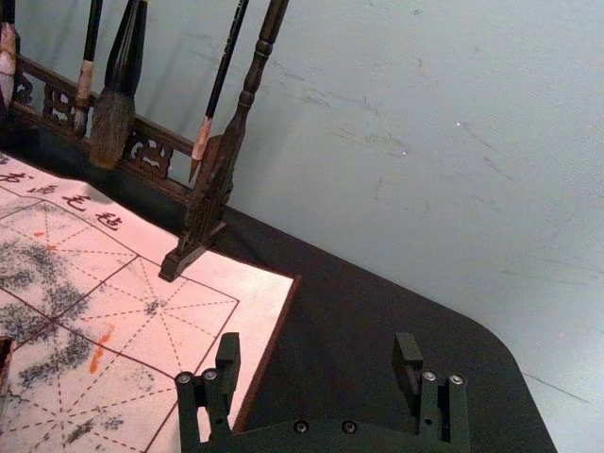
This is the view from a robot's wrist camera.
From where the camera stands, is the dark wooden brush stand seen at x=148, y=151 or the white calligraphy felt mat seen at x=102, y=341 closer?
The white calligraphy felt mat.
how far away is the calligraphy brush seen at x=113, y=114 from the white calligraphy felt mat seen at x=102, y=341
Approximately 18.3 cm.
